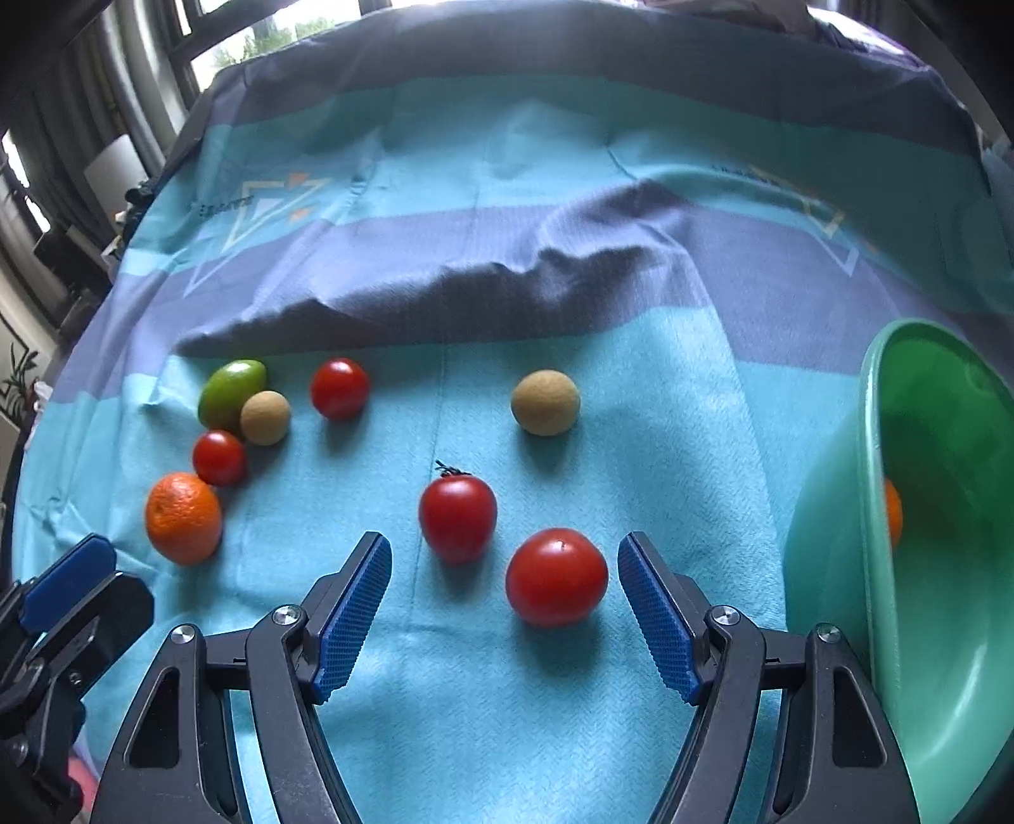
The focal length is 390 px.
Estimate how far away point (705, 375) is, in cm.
12.9
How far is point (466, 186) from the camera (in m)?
0.28
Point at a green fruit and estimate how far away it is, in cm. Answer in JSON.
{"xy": [237, 381], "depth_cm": 16.2}
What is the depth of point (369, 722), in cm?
10.4
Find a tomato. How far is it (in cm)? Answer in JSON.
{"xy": [558, 576], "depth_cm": 10.7}
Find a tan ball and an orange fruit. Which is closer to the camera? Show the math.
Tan ball: pixel (547, 399), depth ≈ 14.6 cm
Orange fruit: pixel (181, 510), depth ≈ 12.1 cm
Depths: 12.1 < 14.6
Closer to the camera: orange fruit
